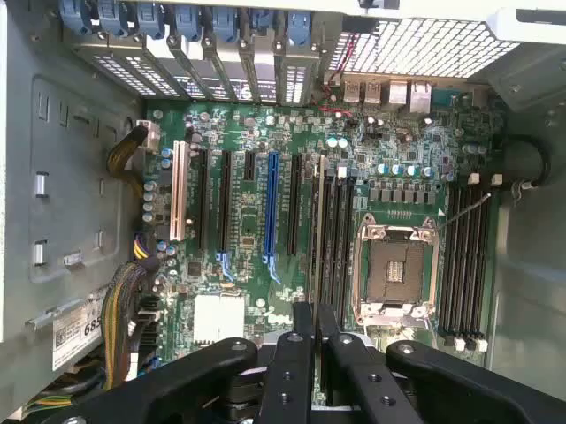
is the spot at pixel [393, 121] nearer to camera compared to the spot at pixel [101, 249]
No

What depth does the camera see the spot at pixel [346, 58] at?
0.244 m

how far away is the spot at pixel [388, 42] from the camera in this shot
0.217 m

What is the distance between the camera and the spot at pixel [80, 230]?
0.229 m

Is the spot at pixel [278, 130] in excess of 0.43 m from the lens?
No

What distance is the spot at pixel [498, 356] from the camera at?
0.312 m

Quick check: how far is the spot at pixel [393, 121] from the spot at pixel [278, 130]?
0.102 m

